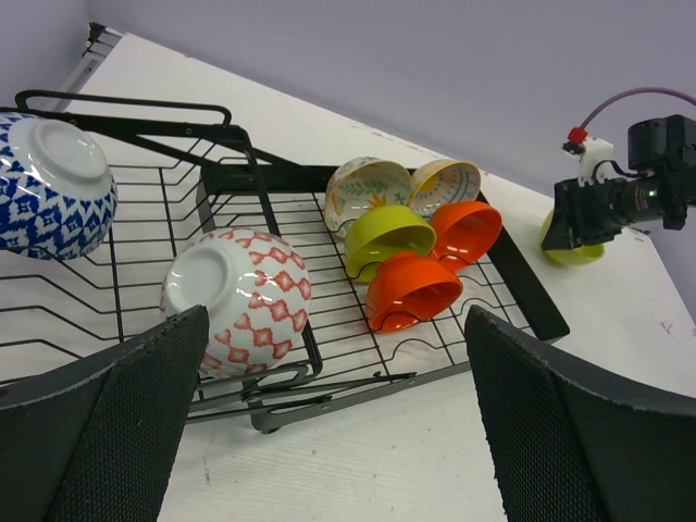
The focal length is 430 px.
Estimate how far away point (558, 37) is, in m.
0.628
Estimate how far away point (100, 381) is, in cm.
9.1
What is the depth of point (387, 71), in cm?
67.7
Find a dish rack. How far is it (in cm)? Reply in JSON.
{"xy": [203, 179], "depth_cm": 44.2}
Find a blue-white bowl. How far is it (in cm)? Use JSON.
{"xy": [59, 196], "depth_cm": 27.5}
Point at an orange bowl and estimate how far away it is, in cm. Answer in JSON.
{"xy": [411, 288], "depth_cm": 42.0}
